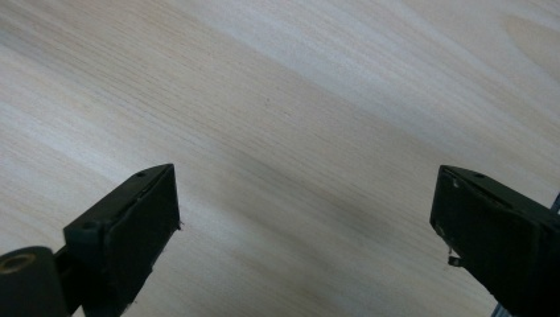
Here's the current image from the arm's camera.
Operator: Give the range difference of point (415, 16) relative to point (128, 231). Answer in centimeters. Just the number.
Robot: 6.1
Operator: Between the table seen at (297, 132) and point (128, 231), how far is it, in centimeters? Just the number.
Robot: 8.2
Operator: How far is the table seen at (297, 132) from where the picture was taken, in centimeters? Just the number.
Robot: 12.9
Operator: i need the depth for point (168, 136)
Answer in centimeters. Just the number.
Robot: 13.0
Operator: depth of point (260, 262)
Answer in centimeters. Just the number.
Robot: 13.2
Operator: please estimate depth for point (268, 167)
Answer in centimeters. Just the number.
Robot: 13.0
Operator: how far is it point (241, 169) to point (414, 90)
Answer in centimeters. Just the number.
Robot: 8.6
